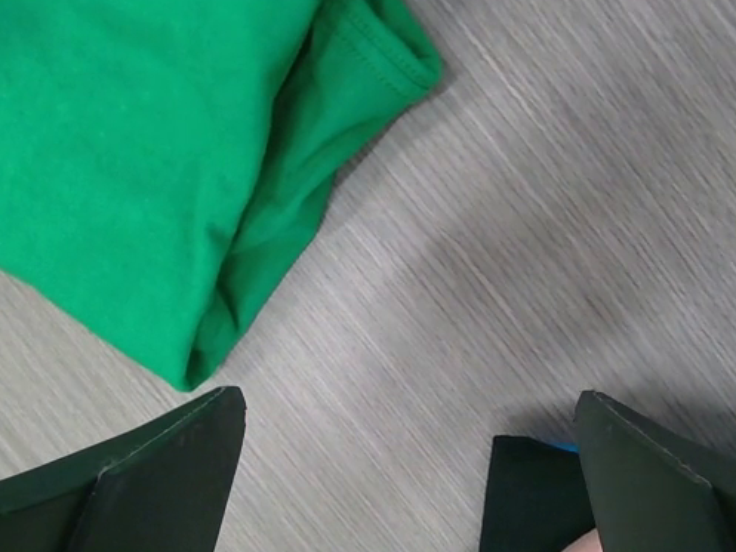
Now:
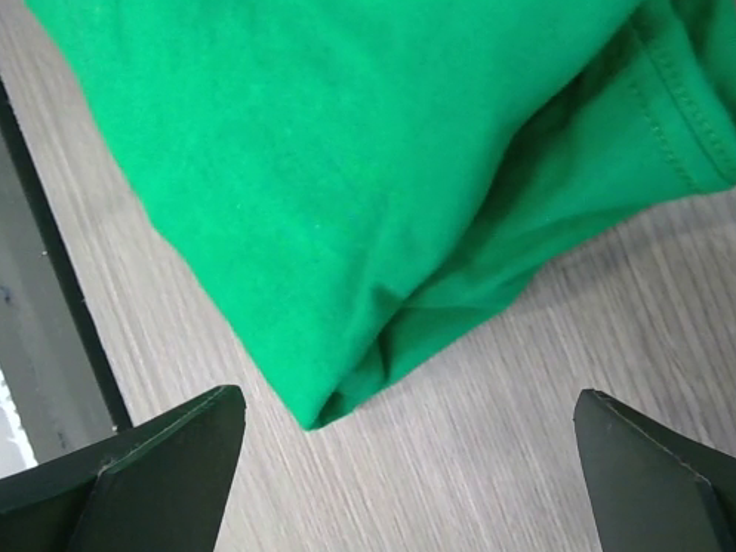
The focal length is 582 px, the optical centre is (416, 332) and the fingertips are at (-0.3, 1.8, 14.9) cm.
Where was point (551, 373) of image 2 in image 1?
[364, 272]
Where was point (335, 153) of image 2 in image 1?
[147, 140]
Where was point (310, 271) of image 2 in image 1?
[149, 240]
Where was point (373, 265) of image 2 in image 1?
[201, 217]
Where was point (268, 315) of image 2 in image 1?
[121, 294]
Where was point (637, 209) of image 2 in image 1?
[377, 127]
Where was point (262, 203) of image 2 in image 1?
[92, 197]
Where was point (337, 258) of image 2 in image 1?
[170, 222]
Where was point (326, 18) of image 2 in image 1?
[113, 37]
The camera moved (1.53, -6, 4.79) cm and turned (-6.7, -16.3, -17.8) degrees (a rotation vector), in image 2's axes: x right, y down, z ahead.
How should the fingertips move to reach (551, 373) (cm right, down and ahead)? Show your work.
Same point in image 1: (364, 272)
Lens distortion: small
Corrected for the turn = (364, 272) rotated by (6.7, 16.3, 17.8) degrees = (562, 213)
Shift in y = 213 - 373 = -160 px
Pixels from centre = 213 - 332 = -119 px
Depth = (focal length * move down - pixels from centre * move ahead) / shift = (582 * (-6) - (-119) * 4.79) / (-160) = (-3492 - (-570.01)) / (-160) = -2921.99 / (-160) = 18.3 cm
Right of the camera = (x - centre x) * depth / focal length = (551 - 416) * 18.3 / 582 = 4.2 cm
Down from the camera = (y - centre y) * depth / focal length = (373 - 332) * 18.3 / 582 = 1.3 cm
From the fingertips = (right, down, depth) - fingertips = (4.2, 1.3, 18.3) - (-0.3, 1.8, 14.9) = (4.5, -0.5, 3.4) cm
If I closed now, would that point be between the fingertips? no
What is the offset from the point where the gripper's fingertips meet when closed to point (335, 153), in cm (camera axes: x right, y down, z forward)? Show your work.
Same point in image 1: (147, 140)
Lens distortion: small
Corrected for the turn = (147, 140) rotated by (6.7, 16.3, 17.8) degrees = (396, 31)
Shift in y = 31 - 153 = -122 px
Pixels from centre = 31 - 332 = -301 px
Depth = (focal length * move down - pixels from centre * move ahead) / shift = (582 * (-6) - (-301) * 4.79) / (-122) = (-3492 - (-1441.79)) / (-122) = -2050.21 / (-122) = 16.8 cm
Right of the camera = (x - centre x) * depth / focal length = (335 - 416) * 16.8 / 582 = -2.3 cm
Down from the camera = (y - centre y) * depth / focal length = (153 - 332) * 16.8 / 582 = -5.2 cm
From the fingertips = (right, down, depth) - fingertips = (-2.3, -5.2, 16.8) - (-0.3, 1.8, 14.9) = (-2.0, -7.0, 1.9) cm
If I closed now, would that point be between the fingertips? no
